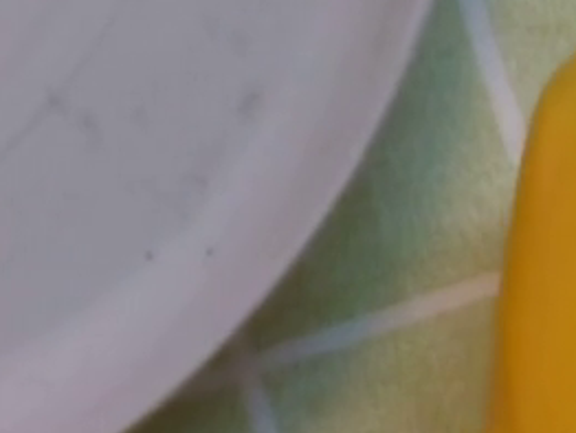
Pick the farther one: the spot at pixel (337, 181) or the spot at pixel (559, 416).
The spot at pixel (337, 181).
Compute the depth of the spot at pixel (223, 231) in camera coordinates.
15.6 centimeters.
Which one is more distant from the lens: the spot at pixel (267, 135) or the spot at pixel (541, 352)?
The spot at pixel (267, 135).
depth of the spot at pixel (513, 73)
15.6 centimeters.
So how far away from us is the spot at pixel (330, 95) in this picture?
14.9 centimeters.
